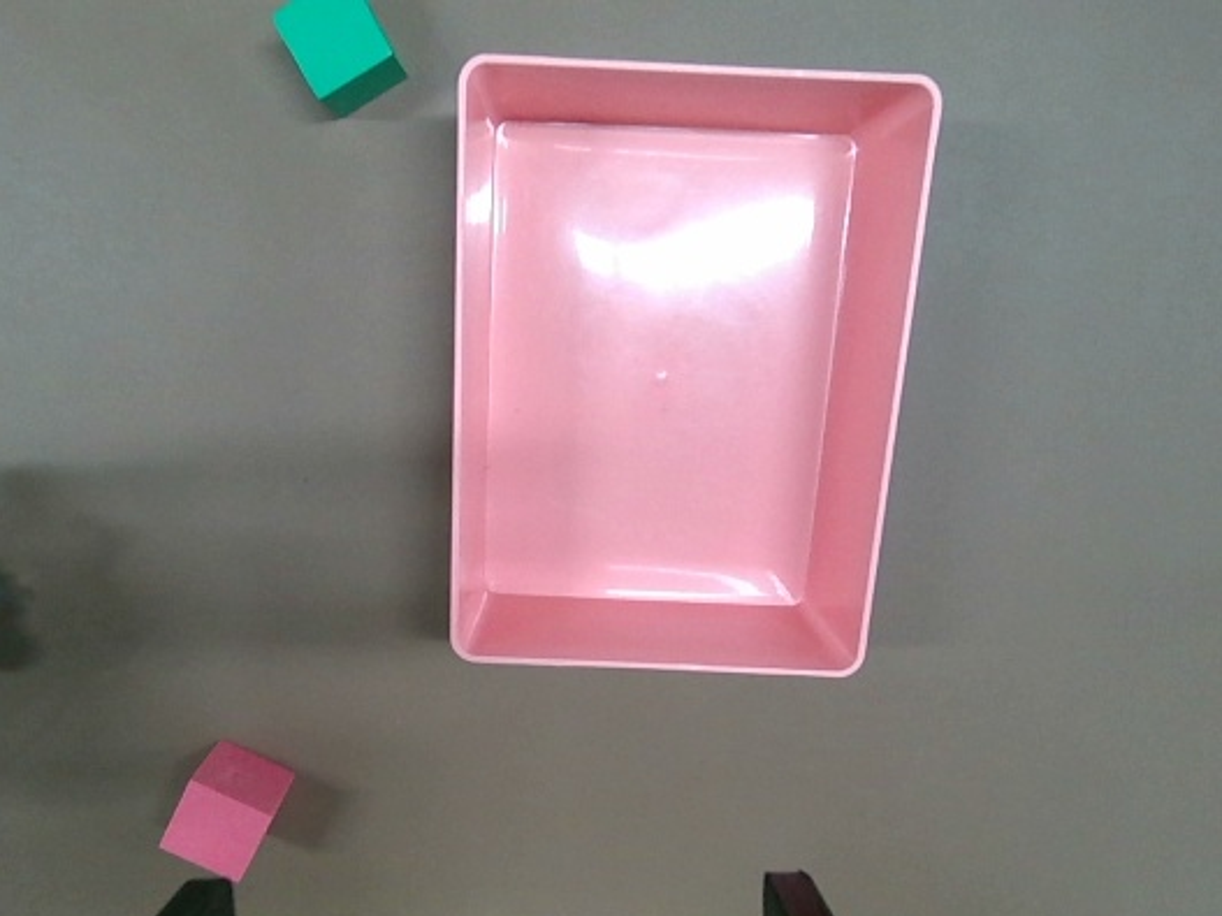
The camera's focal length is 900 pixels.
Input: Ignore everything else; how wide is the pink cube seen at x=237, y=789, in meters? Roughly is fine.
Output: 0.06
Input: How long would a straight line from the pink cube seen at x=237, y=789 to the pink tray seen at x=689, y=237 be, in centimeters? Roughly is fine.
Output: 47
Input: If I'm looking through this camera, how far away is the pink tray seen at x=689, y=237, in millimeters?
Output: 553
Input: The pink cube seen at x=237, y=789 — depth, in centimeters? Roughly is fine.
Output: 62
